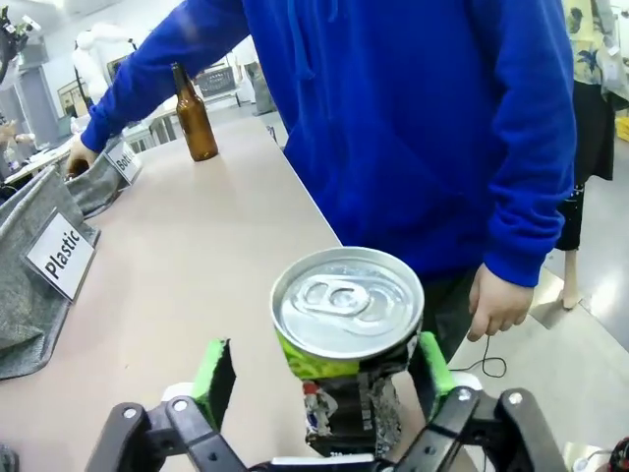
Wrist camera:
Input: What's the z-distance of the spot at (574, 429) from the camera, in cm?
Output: 82.2 cm
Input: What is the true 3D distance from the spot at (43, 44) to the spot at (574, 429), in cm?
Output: 672.4 cm
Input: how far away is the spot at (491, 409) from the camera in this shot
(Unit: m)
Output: 0.094 m
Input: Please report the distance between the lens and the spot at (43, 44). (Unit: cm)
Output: 355.0 cm
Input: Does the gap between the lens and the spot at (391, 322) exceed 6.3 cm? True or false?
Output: true
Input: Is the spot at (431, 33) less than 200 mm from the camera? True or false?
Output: false
